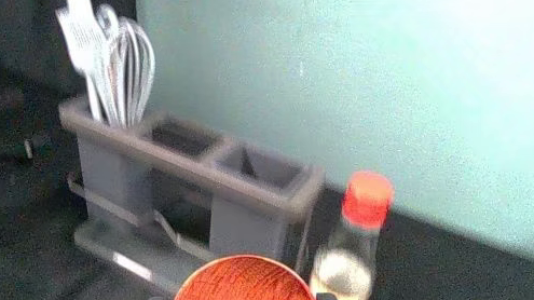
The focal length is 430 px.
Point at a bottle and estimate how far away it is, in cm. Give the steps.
Position in the image: (344, 270)
Opposite edges: (325, 243), (374, 255)
Size in pixels = √((374 − 325)² + (255 − 243)²) = 50 px
Real size ≈ 3.6 cm
Distance from the camera = focal length × real size ÷ size in pixels = 430 × 3.6 ÷ 50 = 31.0 cm
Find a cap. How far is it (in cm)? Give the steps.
Position in the image: (368, 198)
Opposite edges: (345, 192), (388, 206)
Size in pixels = √((388 − 345)² + (206 − 192)²) = 45 px
Real size ≈ 2.9 cm
Distance from the camera = focal length × real size ÷ size in pixels = 430 × 2.9 ÷ 45 = 27.7 cm
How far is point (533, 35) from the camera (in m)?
0.64
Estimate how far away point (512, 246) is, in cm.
80.1
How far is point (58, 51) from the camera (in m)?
0.96
